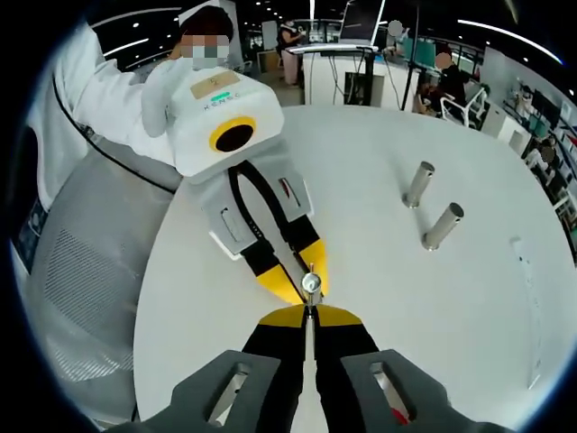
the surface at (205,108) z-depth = 2.7 inches.
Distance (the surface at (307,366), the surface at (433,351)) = 5.0 inches.
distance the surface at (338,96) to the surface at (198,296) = 80.6 inches.
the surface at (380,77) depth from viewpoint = 55.0 inches.
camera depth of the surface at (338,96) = 64.3 inches.
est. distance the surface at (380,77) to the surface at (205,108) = 83.1 inches.
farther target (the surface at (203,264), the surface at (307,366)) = The surface at (203,264).
